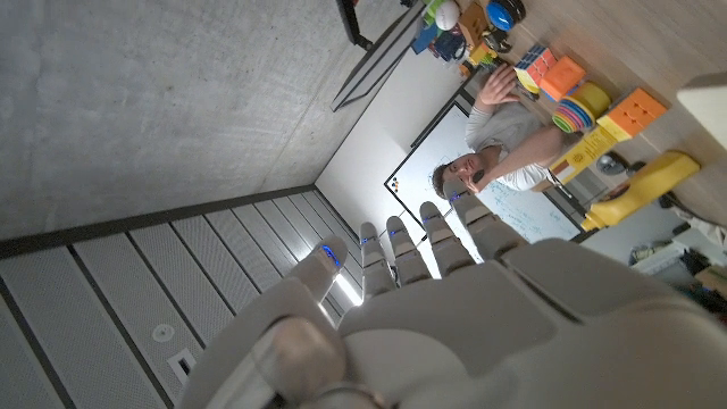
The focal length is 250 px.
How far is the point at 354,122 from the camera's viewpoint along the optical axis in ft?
8.135

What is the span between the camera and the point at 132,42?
32.58 inches

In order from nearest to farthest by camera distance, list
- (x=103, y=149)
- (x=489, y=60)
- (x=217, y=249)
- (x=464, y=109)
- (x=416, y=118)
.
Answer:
(x=489, y=60)
(x=103, y=149)
(x=217, y=249)
(x=464, y=109)
(x=416, y=118)

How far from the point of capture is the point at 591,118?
0.525 metres

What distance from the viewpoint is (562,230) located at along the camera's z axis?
170.0 centimetres

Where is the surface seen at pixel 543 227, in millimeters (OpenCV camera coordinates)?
(1242, 68, 1749)

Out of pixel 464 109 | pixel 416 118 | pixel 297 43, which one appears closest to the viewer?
pixel 297 43

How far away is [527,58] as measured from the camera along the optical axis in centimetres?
59.0

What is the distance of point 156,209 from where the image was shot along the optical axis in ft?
4.671

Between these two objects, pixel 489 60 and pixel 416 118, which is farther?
pixel 416 118

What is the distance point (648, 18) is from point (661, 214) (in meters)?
2.188

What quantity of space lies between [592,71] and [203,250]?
1.761m

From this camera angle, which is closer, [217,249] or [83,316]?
[83,316]

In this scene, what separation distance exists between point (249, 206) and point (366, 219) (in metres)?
1.125

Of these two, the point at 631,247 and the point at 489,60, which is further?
the point at 631,247

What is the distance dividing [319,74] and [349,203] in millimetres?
1274

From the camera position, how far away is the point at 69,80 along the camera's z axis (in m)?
0.781

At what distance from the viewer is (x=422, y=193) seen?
6.883 ft

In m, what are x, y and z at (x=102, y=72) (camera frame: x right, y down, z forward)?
(-0.857, -0.436, 0.824)

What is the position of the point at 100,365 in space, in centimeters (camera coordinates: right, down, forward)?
(-99.5, 51.3, 94.9)

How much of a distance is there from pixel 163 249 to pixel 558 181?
5.629ft

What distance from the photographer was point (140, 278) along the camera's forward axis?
1201mm

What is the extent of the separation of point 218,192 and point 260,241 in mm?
411
